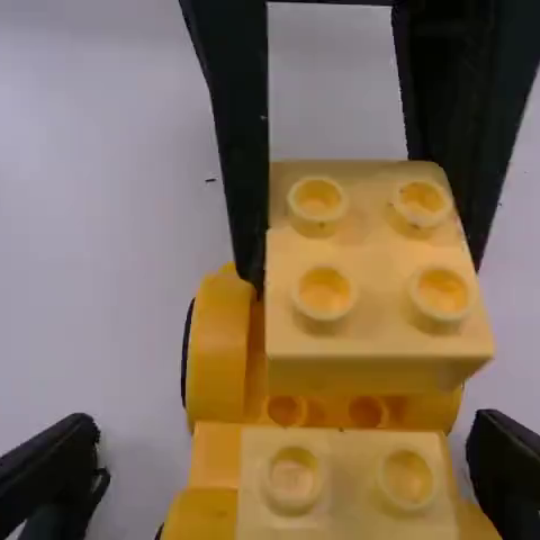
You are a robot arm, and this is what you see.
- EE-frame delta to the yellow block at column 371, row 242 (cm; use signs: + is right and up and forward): (1.3, 4.7, -0.5)
